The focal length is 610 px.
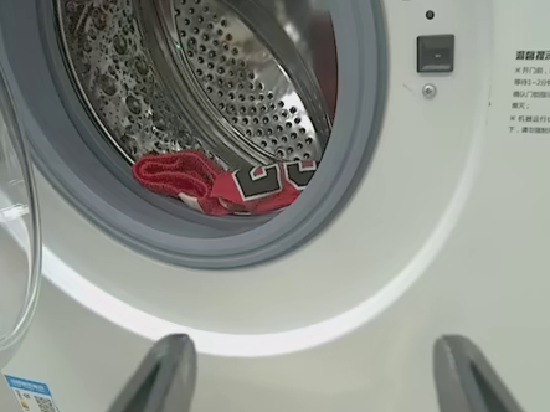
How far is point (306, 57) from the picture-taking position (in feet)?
2.544

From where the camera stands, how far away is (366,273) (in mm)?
440

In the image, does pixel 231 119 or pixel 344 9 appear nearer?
pixel 344 9

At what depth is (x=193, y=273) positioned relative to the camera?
1.665 feet

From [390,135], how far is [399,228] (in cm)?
6.4

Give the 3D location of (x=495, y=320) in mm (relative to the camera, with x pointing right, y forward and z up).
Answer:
(147, 398, -76)

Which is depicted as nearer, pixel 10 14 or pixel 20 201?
pixel 20 201

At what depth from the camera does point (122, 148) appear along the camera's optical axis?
58.8 cm

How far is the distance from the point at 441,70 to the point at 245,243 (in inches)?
7.55

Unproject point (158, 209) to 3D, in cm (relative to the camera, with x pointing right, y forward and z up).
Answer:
(-10.0, 53.6, -0.3)

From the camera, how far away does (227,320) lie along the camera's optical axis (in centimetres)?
51.2

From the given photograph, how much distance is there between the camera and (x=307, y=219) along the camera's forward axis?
43.9cm

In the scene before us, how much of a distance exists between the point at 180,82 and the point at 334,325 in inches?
19.15

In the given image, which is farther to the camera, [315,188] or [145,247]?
[145,247]

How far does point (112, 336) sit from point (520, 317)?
351mm

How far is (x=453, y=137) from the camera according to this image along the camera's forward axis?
1.231ft

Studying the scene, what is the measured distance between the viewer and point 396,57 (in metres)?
0.372
